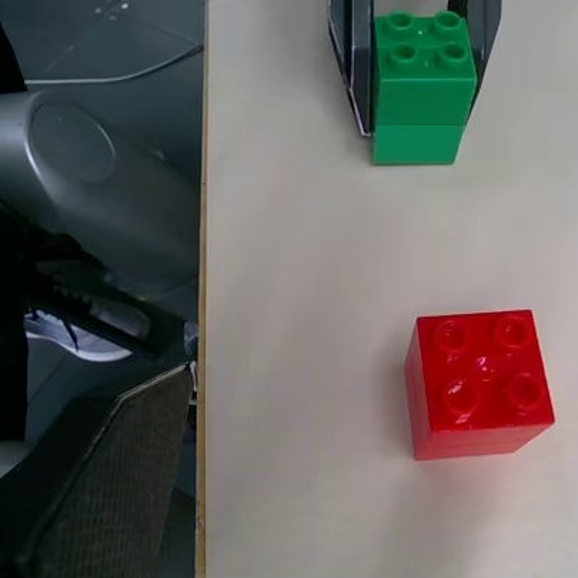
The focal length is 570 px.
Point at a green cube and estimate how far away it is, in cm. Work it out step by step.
Location: (427, 70)
Edges: (377, 69), (474, 69)
Apparent size = 474 − 377 = 97 px
Real size ≈ 3.0 cm
Distance from the camera = focal length × real size / apparent size = 570 × 3.0 / 97 = 17.6 cm
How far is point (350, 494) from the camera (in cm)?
16.1
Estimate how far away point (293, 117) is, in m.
0.219
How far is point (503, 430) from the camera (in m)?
0.138
